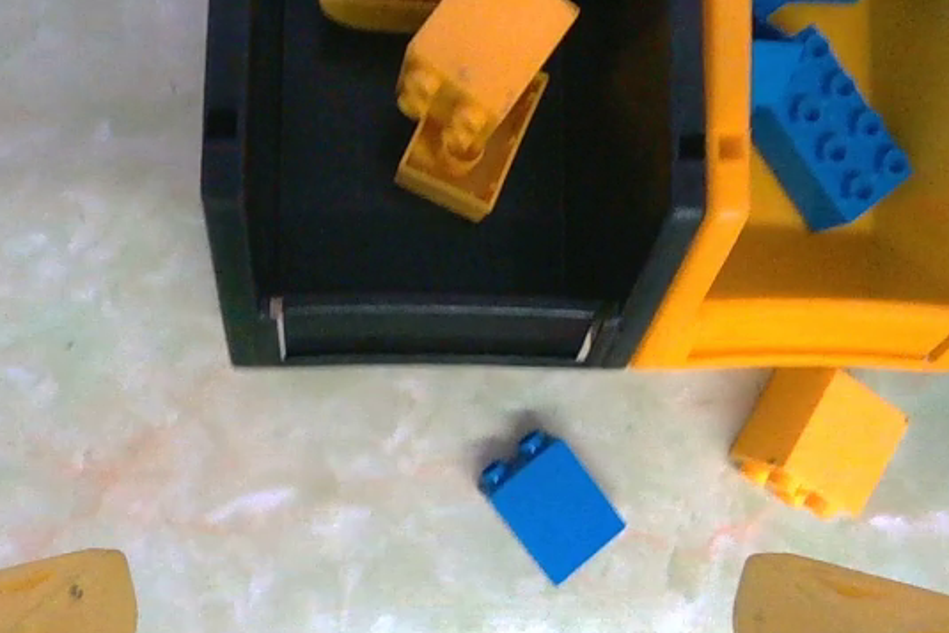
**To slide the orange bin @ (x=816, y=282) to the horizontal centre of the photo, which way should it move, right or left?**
left

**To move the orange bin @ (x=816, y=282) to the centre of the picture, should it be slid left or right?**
left

